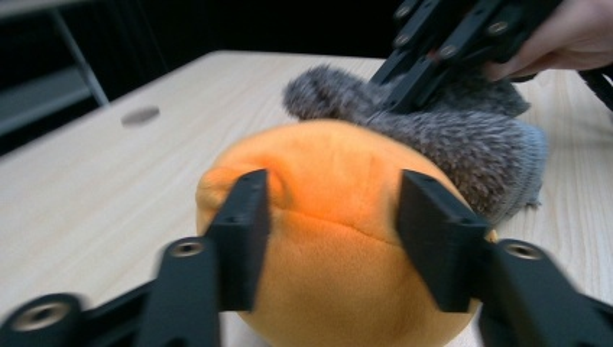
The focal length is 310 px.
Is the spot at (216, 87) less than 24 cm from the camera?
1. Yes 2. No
2

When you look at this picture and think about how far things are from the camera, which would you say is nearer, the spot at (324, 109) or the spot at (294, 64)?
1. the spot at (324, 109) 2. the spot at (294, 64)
1

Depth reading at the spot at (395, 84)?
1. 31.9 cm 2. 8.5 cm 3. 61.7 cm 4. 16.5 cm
4

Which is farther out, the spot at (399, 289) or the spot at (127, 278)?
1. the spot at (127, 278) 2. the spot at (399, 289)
1

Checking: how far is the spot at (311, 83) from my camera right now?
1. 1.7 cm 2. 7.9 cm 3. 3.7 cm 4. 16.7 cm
4

